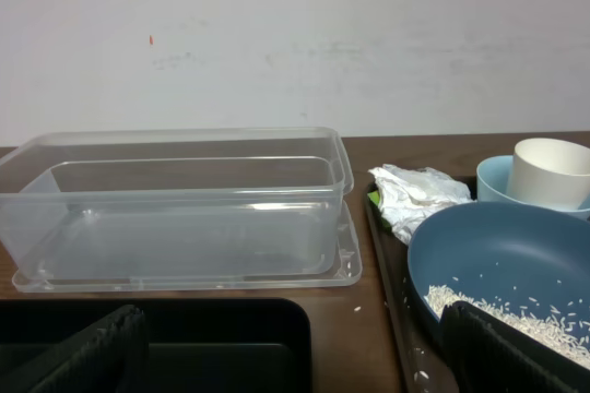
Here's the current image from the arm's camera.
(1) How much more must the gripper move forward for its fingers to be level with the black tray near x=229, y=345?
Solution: 12.1 centimeters.
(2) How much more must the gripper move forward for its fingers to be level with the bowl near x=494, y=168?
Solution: 30.6 centimeters.
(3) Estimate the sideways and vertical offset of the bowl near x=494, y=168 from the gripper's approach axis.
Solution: Right 23.0 centimeters, then down 7.6 centimeters.
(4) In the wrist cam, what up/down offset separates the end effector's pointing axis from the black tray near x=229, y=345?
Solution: Down 14.8 centimeters.
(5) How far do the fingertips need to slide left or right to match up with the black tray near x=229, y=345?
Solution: Left 4.7 centimeters.
